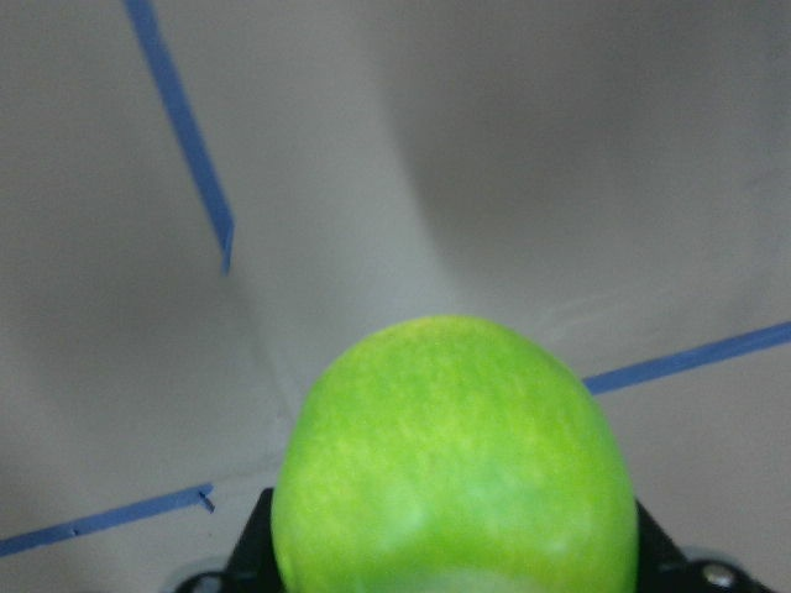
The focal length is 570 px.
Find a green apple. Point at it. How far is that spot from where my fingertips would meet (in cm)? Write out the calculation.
Where the fingertips would meet: at (440, 503), depth ≈ 16.0 cm
Green apple: at (454, 463), depth ≈ 12.9 cm
Forward = object depth - fingertip depth = 12.9 - 16.0 = -3.1 cm
Right of the fingertips ≈ 0.1 cm
Down from the fingertips ≈ -2.0 cm
Distance = √(forward² + right² + down²) = √((-3.1)² + 0.1² + (-2.0)²) = 3.7 cm
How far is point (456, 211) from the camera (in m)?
0.283
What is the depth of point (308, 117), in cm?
27.2
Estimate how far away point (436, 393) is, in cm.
13.9
